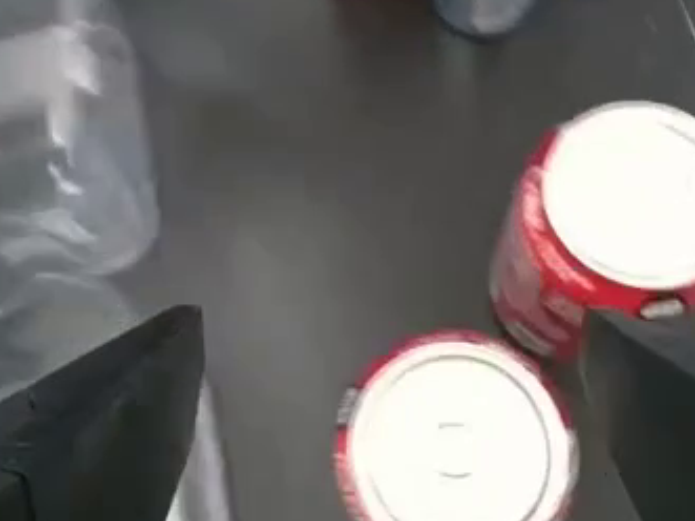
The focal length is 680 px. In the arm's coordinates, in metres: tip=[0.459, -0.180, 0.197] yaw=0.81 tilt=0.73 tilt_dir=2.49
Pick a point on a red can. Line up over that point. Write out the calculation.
Red can: pixel (454, 450)
Going straight down, the gripper lands at: (411, 389)
Gap right in the image ≈ 0.010 m
Gap up in the image ≈ -0.014 m
Image right, in the arm's axes = (cos(yaw), sin(yaw)) = (cos(0.81), sin(0.81)) = (0.689, 0.724)
Image up, in the arm's axes = (-sin(yaw), cos(yaw)) = (-0.724, 0.689)
Move = gap right · image right + gap up · image up = 0.010 · (0.689, 0.724) + (-0.014) · (-0.724, 0.689) = (0.017, -0.002) m
Target = tip + move = (0.459, -0.180) + (0.017, -0.002) = (0.476, -0.182) m
Length of the move = √(0.017² + (-0.002)²) = 0.017 m
Lined up already (within 0.02 m)? 0.017 < 0.02, so yes
